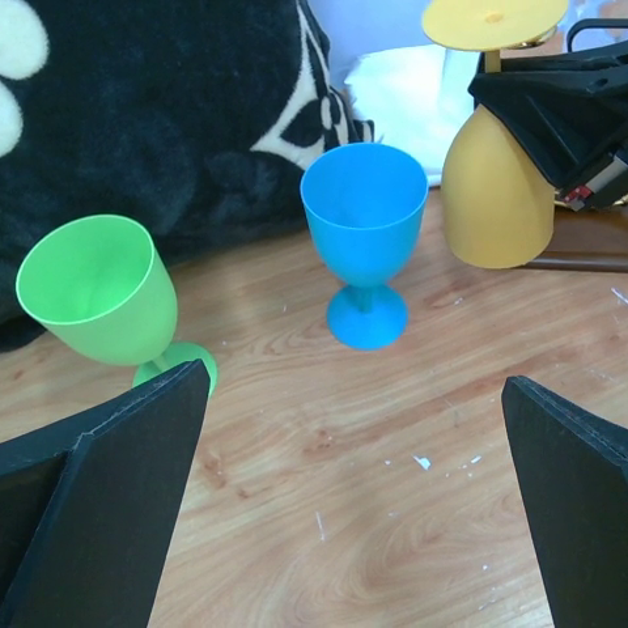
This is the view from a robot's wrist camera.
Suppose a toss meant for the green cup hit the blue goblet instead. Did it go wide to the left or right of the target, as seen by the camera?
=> right
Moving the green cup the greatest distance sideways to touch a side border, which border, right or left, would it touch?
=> right
